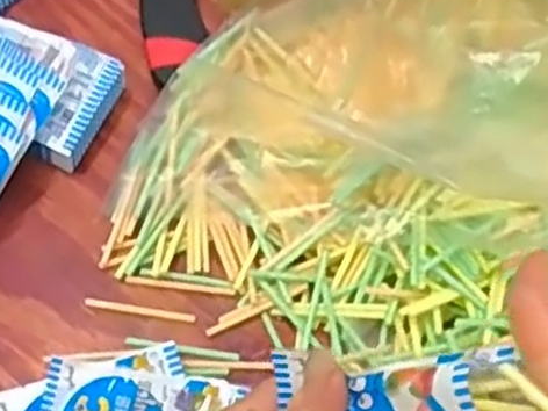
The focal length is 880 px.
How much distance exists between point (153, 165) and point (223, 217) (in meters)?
0.051

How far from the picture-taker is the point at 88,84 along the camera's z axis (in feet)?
1.707

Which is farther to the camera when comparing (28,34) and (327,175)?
(28,34)

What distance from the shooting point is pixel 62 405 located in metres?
0.438

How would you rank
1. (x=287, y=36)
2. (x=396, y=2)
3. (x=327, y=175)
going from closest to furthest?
(x=396, y=2) → (x=327, y=175) → (x=287, y=36)

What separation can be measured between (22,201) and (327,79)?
0.617 ft

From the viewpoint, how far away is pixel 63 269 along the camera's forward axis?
491mm

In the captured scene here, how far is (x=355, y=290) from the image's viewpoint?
479 millimetres

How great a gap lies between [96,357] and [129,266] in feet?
0.186

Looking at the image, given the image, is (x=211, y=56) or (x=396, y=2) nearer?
(x=396, y=2)

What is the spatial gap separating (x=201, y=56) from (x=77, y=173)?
102 mm

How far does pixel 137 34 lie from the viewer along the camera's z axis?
570 millimetres

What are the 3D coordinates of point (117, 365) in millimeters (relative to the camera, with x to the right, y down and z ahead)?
(-81, 83, 448)

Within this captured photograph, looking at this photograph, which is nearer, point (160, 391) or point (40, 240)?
point (160, 391)

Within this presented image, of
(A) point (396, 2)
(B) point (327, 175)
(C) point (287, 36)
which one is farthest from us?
(C) point (287, 36)

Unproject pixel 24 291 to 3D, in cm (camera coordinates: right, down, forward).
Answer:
(-14.1, 4.9, 48.6)

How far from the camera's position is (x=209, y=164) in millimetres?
513

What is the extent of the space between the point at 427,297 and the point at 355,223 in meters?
0.057

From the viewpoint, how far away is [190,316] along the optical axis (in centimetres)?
48.0

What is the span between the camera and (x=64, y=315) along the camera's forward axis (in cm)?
47.7

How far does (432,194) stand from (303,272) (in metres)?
0.080

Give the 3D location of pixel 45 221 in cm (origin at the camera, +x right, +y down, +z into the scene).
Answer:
(-13.3, 0.9, 50.5)

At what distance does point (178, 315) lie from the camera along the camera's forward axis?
18.89 inches
